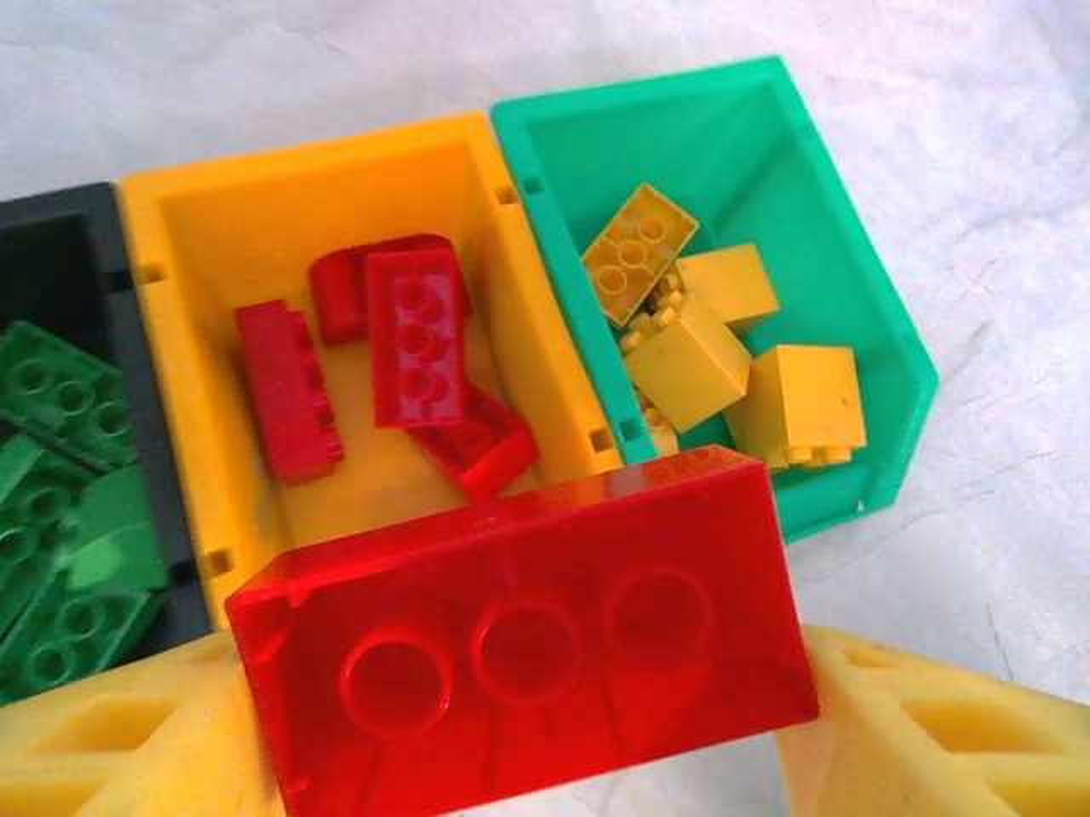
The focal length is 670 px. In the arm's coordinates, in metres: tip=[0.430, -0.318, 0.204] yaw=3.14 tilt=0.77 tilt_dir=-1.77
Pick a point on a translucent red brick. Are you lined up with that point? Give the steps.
Translucent red brick: pixel (528, 656)
Where the gripper would land if it went straight down: (540, 663)
Offset right in the picture ≈ -0.004 m
Offset up in the picture ≈ 0.002 m
Picture right, in the arm's axes = (cos(yaw), sin(yaw)) = (cos(3.14), sin(3.14)) = (-1.000, 0.002)
Picture up, in the arm's axes = (-sin(yaw), cos(yaw)) = (-0.002, -1.000)
Move = offset right × picture right + offset up × picture up = -0.004 × (-1.000, 0.002) + 0.002 × (-0.002, -1.000) = (0.004, -0.002) m
Target = tip + move = (0.430, -0.318) + (0.004, -0.002) = (0.434, -0.320) m
Distance to move = √(0.004² + (-0.002)²) = 0.004 m
Lined up (within 0.02 m)? 0.004 < 0.02, so yes
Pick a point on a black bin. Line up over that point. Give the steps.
Black bin: pixel (68, 256)
Where the gripper would land if it went straight down: (540, 663)
Offset right in the picture ≈ -0.132 m
Offset up in the picture ≈ 0.120 m
Picture right, in the arm's axes = (cos(yaw), sin(yaw)) = (cos(3.14), sin(3.14)) = (-1.000, 0.002)
Picture up, in the arm's axes = (-sin(yaw), cos(yaw)) = (-0.002, -1.000)
Move = offset right × picture right + offset up × picture up = -0.132 × (-1.000, 0.002) + 0.120 × (-0.002, -1.000) = (0.132, -0.120) m
Target = tip + move = (0.430, -0.318) + (0.132, -0.120) = (0.562, -0.438) m
Distance to move = √(0.132² + (-0.120)²) = 0.178 m
Already lined up (within 0.02 m)? 0.178 ≥ 0.02, so no
